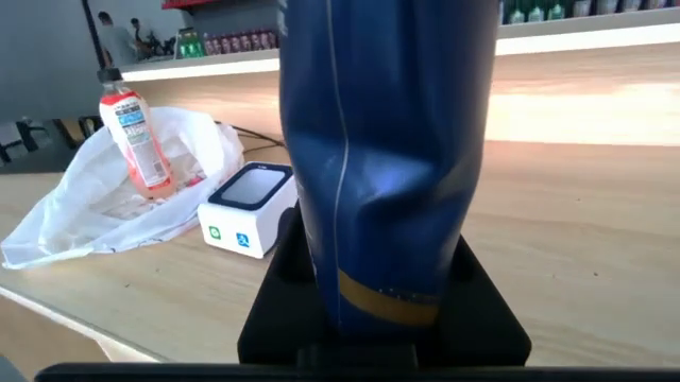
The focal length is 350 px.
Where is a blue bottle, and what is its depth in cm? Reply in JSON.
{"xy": [388, 59], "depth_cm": 4.4}
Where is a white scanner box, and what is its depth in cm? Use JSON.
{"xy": [241, 211], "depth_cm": 38.1}
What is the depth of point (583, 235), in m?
0.348
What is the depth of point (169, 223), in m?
0.456
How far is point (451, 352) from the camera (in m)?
0.064
